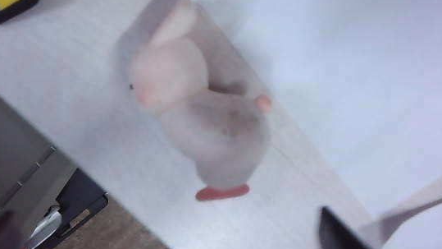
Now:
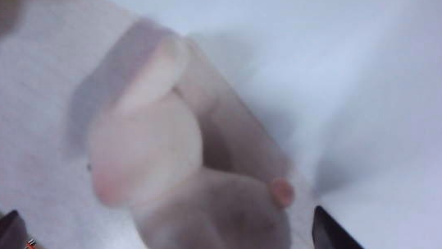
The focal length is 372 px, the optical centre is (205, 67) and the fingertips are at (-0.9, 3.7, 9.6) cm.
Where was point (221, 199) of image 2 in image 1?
[221, 103]
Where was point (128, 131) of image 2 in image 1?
[159, 56]
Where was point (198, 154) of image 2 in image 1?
[206, 77]
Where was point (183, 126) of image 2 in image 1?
[195, 55]
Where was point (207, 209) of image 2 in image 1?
[212, 108]
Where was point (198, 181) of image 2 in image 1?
[206, 93]
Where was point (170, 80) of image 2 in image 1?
[186, 24]
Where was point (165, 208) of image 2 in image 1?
[183, 108]
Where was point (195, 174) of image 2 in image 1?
[203, 89]
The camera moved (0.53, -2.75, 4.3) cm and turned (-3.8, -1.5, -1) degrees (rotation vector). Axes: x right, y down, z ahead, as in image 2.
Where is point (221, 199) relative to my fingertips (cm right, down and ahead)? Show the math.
Match in image 1: (221, 103)
Lens distortion: small
Without the rotation = (221, 103) rotated by (3.8, 1.5, 1) degrees = (230, 79)
Disparity in y = 79 - 199 = -120 px
Pixels from centre = 79 - 67 = 12 px
Depth = (focal length * move down - pixels from centre * move ahead) / disparity = (372 * (-2.75) - 12 * 4.3) / (-120) = (-1023 - 51.6) / (-120) = -1074.6 / (-120) = 9.0 cm
Right of the camera = (x - centre x) * depth / focal length = (221 - 205) * 9.0 / 372 = 0.4 cm
Down from the camera = (y - centre y) * depth / focal length = (199 - 67) * 9.0 / 372 = 3.2 cm
From the fingertips = (right, down, depth) - fingertips = (0.4, 3.2, 9.0) - (-0.9, 3.7, 9.6) = (1.3, -0.5, -0.6) cm
If I closed now, would that point be between the fingertips? yes
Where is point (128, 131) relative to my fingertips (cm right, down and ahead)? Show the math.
Match in image 1: (159, 56)
Lens distortion: small
Without the rotation = (159, 56) rotated by (3.8, 1.5, 1) degrees = (169, 31)
Disparity in y = 31 - 131 = -100 px
Pixels from centre = 31 - 67 = -36 px
Depth = (focal length * move down - pixels from centre * move ahead) / disparity = (372 * (-2.75) - (-36) * 4.3) / (-100) = (-1023 - (-154.8)) / (-100) = -868.2 / (-100) = 8.7 cm
Right of the camera = (x - centre x) * depth / focal length = (128 - 205) * 8.7 / 372 = -1.8 cm
Down from the camera = (y - centre y) * depth / focal length = (131 - 67) * 8.7 / 372 = 1.5 cm
From the fingertips = (right, down, depth) - fingertips = (-1.8, 1.5, 8.7) - (-0.9, 3.7, 9.6) = (-0.9, -2.2, -0.9) cm
If I closed now, would that point be between the fingertips? no
